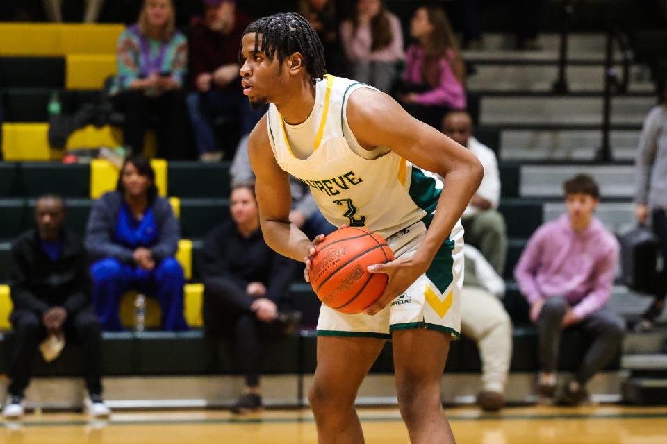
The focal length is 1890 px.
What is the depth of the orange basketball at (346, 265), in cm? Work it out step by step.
Edges: (351, 226), (351, 313)
Physical span ≈ 24.8 cm
Apparent span = 313 - 226 = 87 px
Depth = focal length × physical span / apparent span = 1890 × 24.8 / 87 = 538.8 cm
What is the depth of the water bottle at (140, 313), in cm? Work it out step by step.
Edges: (139, 293), (139, 332)
Physical span ≈ 22.4 cm
Apparent span = 332 - 293 = 39 px
Depth = focal length × physical span / apparent span = 1890 × 22.4 / 39 = 1085.5 cm
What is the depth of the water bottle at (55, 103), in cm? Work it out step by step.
Edges: (53, 91), (56, 115)
Physical span ≈ 16.9 cm
Apparent span = √((56 - 53)² + (115 - 91)²) = 24 px
Depth = focal length × physical span / apparent span = 1890 × 16.9 / 24 = 1330.9 cm
